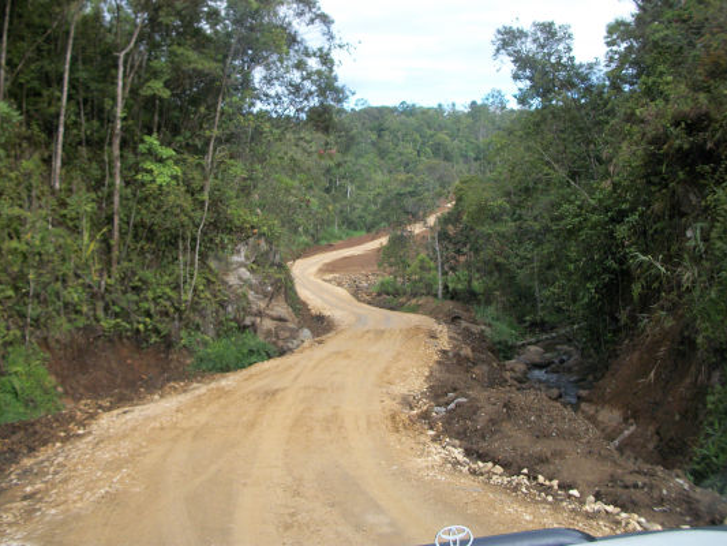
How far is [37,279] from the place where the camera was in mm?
9338

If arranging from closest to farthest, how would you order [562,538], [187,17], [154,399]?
[562,538], [154,399], [187,17]

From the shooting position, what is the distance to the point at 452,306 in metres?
22.7

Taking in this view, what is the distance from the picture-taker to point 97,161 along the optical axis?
41.4ft

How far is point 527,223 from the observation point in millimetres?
18059

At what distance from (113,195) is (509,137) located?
628 inches

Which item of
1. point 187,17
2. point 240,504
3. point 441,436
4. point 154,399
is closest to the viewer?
point 240,504

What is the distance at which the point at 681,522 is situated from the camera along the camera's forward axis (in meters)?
4.99

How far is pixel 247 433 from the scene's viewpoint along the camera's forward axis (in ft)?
25.0

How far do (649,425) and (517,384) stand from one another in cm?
458

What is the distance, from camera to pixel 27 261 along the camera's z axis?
9.41 meters

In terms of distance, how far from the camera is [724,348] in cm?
730

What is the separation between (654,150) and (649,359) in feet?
11.8

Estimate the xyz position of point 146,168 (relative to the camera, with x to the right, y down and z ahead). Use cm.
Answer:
(-500, -240, 1249)

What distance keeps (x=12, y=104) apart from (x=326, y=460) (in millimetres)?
10401

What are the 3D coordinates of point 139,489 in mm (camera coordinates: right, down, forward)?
(-2386, 2305, 5776)

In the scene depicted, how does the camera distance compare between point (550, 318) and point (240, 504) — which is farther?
point (550, 318)

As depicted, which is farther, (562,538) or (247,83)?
(247,83)

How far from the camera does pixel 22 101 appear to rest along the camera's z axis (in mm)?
12249

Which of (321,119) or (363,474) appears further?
(321,119)

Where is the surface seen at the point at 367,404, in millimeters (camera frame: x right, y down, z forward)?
(60, 2175, 9148)

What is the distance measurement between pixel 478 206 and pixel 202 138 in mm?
11389

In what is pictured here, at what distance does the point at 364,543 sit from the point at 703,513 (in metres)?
3.02
